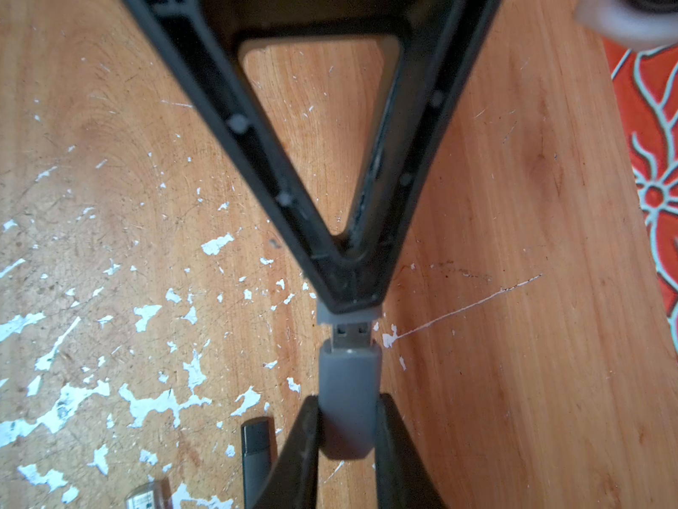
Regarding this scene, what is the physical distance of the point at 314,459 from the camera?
77mm

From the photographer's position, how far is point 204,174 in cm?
19.9

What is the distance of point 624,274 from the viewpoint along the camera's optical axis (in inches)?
12.42

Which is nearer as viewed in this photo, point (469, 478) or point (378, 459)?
point (378, 459)

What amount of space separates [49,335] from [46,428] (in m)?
0.045

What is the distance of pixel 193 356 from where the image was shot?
0.604 feet

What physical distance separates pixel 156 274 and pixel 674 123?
55.2cm

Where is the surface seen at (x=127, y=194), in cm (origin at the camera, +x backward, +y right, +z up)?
(-18.5, -13.3, 3.6)

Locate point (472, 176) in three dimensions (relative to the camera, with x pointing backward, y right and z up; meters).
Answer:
(-0.268, 0.129, 0.070)

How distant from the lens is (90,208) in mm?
178

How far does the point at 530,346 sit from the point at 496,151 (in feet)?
0.589

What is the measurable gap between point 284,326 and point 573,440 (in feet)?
0.956

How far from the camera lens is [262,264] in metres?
0.203

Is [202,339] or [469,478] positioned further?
[469,478]

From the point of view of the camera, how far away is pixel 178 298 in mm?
186

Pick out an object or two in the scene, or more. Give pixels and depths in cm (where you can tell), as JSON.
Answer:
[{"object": "small pale grey cover", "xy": [348, 316]}, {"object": "grey usb drive", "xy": [348, 383], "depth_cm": 8.6}]

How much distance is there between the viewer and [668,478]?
0.297 meters

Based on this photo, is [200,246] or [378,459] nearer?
[378,459]
